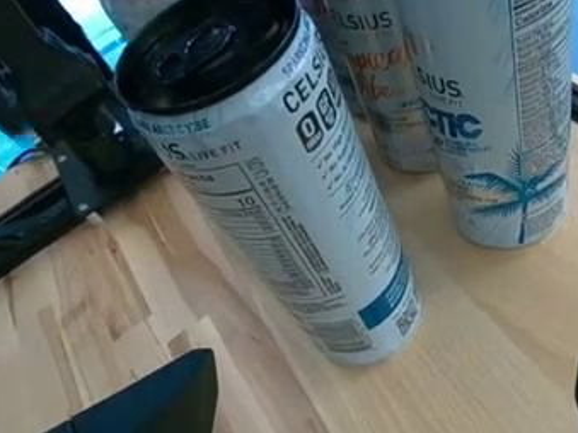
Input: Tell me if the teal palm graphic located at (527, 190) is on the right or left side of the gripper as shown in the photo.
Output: Right.
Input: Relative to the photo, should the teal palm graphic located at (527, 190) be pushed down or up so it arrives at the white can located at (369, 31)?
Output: Up.
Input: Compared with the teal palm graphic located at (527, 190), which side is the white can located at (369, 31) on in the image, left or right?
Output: Left.
